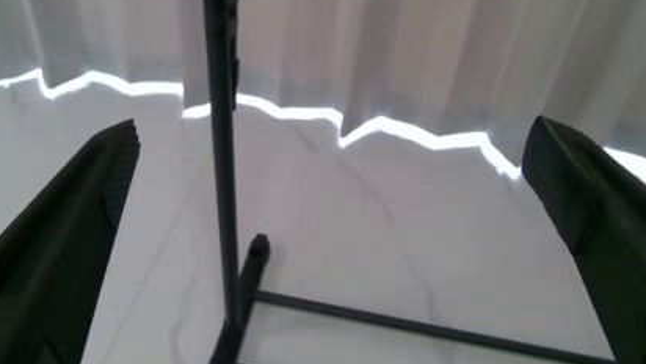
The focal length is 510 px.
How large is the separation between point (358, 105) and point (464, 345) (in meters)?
0.60

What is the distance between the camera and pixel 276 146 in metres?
1.22

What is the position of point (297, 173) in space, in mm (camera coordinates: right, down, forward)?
(-61, -20, 1159)

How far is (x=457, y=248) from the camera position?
104.8 centimetres

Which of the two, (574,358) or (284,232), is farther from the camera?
(284,232)

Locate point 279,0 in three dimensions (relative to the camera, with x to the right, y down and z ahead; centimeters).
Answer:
(-9.9, -41.0, 113.0)

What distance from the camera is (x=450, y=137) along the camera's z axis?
128.4 cm

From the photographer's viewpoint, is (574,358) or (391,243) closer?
(574,358)

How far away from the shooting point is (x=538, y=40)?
1.10 meters

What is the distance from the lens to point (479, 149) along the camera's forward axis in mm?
1282

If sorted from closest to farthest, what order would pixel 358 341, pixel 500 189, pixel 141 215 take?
pixel 358 341
pixel 141 215
pixel 500 189

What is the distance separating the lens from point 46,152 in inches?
44.29

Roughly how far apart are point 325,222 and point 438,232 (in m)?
0.23

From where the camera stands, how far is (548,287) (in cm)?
99.9

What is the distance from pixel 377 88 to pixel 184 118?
19.05 inches

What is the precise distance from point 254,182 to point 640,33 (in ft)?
2.78

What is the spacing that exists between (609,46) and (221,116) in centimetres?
94.3

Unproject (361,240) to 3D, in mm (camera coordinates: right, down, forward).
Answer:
(74, 116, 1036)

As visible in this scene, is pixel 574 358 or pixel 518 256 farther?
pixel 518 256

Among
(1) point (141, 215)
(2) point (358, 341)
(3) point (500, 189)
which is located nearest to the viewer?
(2) point (358, 341)

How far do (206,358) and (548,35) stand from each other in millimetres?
918

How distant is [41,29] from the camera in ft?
3.92

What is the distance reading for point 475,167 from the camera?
123.6 centimetres
